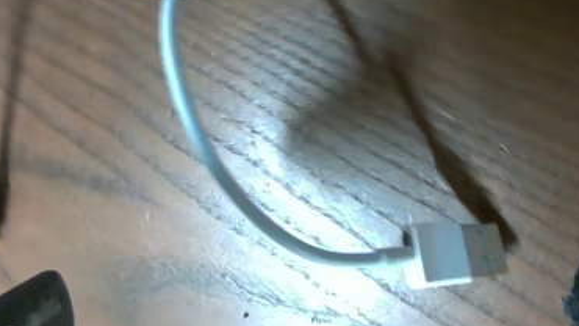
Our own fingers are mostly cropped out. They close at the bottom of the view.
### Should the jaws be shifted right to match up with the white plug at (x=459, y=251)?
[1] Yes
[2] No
1

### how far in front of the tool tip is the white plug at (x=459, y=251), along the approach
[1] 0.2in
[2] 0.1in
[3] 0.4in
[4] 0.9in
4

